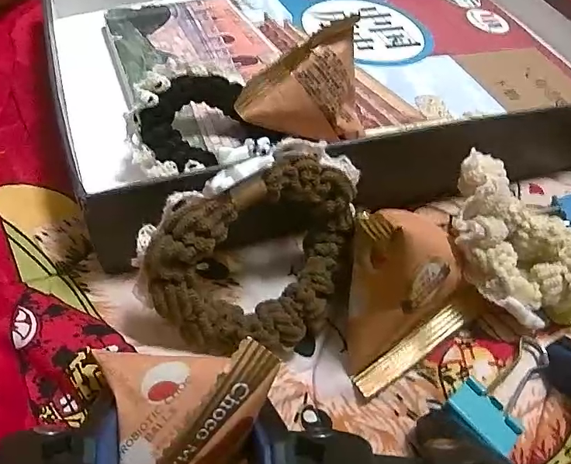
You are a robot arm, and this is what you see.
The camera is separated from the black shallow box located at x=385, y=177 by 0.216 m.
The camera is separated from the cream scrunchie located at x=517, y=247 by 0.203 m.
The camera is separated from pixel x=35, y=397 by 0.161 m.
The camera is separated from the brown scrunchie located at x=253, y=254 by 0.213 m.
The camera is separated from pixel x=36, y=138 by 0.248 m.
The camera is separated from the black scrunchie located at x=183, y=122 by 0.245 m.
